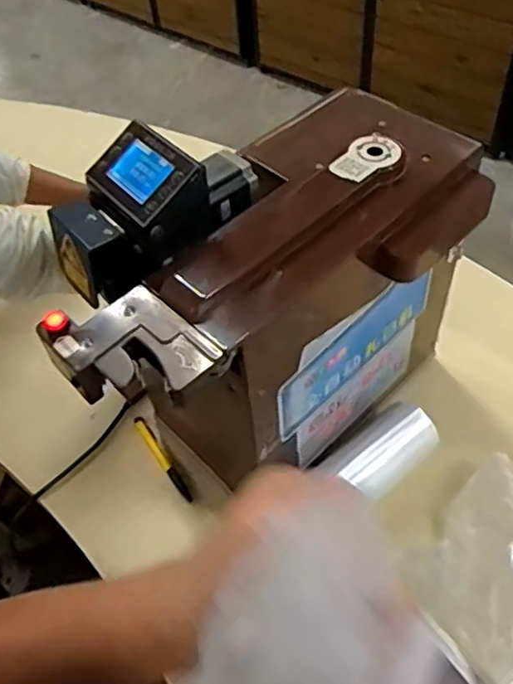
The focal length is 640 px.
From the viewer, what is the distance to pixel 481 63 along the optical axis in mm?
1852

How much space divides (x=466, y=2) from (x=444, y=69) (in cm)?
20.1

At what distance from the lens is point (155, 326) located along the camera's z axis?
48.4 centimetres

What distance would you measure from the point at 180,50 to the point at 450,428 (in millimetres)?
2099

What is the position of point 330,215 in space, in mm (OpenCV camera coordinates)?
(63, -108, 535)

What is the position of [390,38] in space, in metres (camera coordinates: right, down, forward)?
(0.424, -0.961, 1.944)

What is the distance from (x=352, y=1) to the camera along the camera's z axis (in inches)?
80.38

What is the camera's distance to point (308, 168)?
22.47 inches

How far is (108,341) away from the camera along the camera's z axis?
1.605ft

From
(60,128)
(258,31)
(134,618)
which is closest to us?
(134,618)

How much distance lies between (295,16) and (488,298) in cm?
166.0

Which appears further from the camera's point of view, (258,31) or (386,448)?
(258,31)

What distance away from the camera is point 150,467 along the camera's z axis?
0.805 metres

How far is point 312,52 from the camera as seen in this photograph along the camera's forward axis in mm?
2189

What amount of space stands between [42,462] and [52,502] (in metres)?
0.085

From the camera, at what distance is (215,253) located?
0.518 m

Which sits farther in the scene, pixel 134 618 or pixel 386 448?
pixel 386 448

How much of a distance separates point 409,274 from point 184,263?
195 mm

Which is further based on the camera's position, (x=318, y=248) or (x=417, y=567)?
(x=417, y=567)

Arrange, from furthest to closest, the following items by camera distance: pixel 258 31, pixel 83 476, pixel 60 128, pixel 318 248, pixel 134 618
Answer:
pixel 258 31 → pixel 60 128 → pixel 83 476 → pixel 318 248 → pixel 134 618

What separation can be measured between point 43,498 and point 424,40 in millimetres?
1744

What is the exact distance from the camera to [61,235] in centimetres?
52.3

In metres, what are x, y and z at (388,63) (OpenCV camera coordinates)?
(0.428, -0.904, 1.998)
